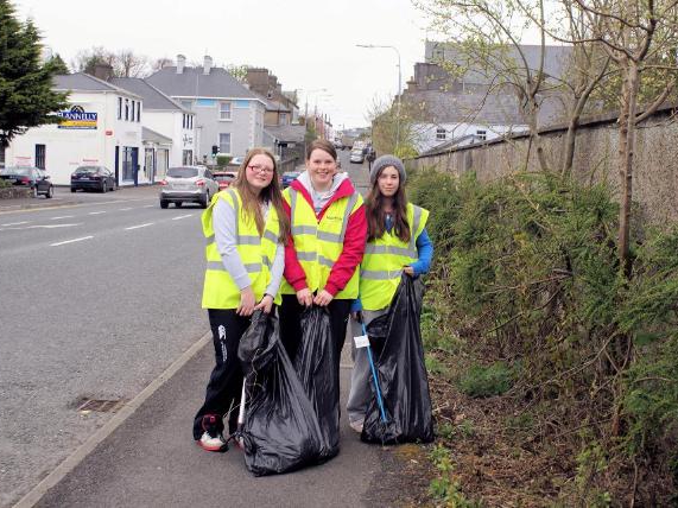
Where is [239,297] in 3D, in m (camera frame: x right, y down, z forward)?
(-0.56, 0.24, 4.84)

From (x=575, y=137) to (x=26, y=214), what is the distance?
25.3 metres

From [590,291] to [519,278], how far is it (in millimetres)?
1032

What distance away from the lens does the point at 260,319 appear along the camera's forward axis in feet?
15.5

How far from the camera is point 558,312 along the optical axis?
4635 millimetres

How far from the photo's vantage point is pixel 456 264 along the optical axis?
19.1ft

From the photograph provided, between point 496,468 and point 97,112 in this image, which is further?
point 97,112

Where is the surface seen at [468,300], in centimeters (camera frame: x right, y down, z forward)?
(81, 29, 542)

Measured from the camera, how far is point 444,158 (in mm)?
18302

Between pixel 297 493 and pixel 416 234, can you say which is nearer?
pixel 297 493

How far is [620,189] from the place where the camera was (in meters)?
5.07

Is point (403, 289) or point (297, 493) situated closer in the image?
point (297, 493)

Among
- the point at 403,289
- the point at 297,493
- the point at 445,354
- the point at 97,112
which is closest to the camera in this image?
the point at 297,493

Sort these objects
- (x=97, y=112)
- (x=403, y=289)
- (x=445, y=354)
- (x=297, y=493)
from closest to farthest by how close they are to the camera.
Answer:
(x=297, y=493) < (x=403, y=289) < (x=445, y=354) < (x=97, y=112)

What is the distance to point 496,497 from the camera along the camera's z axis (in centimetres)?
409

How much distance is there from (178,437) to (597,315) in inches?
105

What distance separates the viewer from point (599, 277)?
154 inches

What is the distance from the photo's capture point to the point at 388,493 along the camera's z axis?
4319 millimetres

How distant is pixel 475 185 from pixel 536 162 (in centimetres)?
81

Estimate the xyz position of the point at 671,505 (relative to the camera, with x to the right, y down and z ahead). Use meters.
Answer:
(1.37, 1.03, 3.57)

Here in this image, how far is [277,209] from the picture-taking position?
4.94m

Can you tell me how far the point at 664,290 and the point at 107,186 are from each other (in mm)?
49954

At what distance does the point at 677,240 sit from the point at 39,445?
3.83 m
